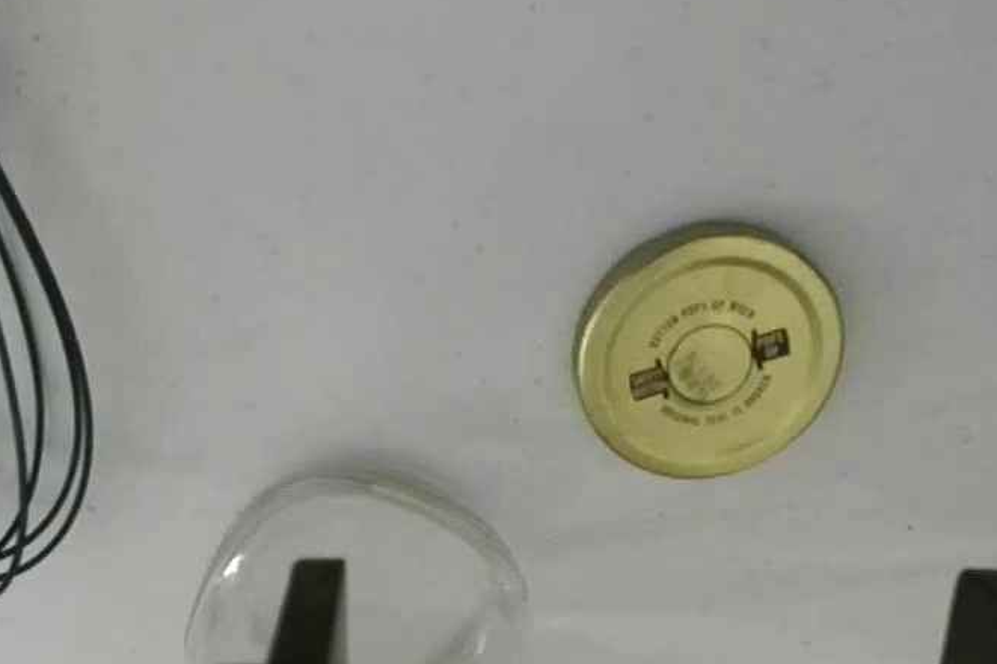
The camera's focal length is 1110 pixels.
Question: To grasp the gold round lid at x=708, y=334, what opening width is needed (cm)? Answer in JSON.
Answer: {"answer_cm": 6.6}

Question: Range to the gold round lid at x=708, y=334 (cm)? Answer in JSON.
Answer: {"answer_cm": 27.5}

